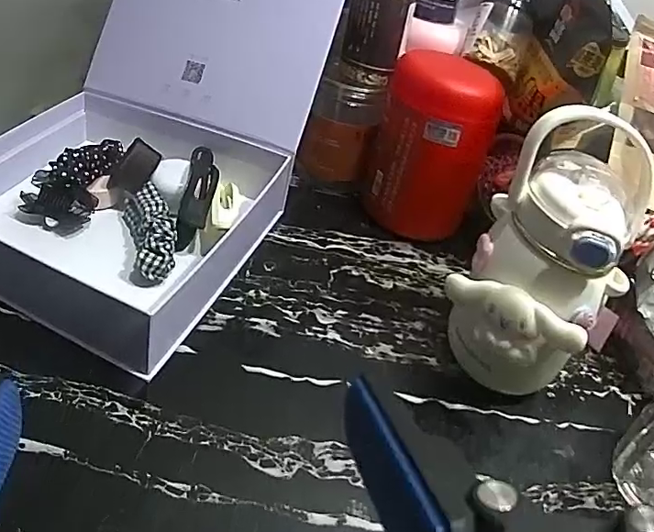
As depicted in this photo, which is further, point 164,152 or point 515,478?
point 164,152

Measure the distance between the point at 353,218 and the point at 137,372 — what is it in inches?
10.31

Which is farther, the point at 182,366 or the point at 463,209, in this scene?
the point at 463,209

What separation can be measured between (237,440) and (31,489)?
121 mm

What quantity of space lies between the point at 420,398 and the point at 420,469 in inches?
11.72

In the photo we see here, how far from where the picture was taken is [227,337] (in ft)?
1.24

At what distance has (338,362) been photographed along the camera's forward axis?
0.38 metres

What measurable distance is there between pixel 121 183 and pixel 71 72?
1.062ft

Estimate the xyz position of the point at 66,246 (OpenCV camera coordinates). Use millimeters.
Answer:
(-199, -14, 401)

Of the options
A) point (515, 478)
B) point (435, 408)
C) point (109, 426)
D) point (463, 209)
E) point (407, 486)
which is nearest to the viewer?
point (407, 486)

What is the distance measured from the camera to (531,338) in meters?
0.33

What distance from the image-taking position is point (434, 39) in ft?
1.65

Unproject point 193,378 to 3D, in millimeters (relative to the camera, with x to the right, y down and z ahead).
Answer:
(-82, 72, 345)

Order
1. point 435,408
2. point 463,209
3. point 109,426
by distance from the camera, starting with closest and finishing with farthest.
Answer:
point 109,426
point 435,408
point 463,209

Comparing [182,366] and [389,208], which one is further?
[389,208]

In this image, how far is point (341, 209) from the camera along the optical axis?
53.1 cm

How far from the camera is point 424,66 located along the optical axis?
449 mm

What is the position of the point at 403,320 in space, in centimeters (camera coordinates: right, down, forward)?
(6.0, 4.2, 43.2)

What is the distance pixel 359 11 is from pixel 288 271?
234mm

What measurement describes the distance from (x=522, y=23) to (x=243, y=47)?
0.876 feet

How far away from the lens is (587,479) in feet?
1.15

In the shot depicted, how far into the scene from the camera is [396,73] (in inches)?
18.26

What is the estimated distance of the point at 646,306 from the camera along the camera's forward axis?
40.9cm
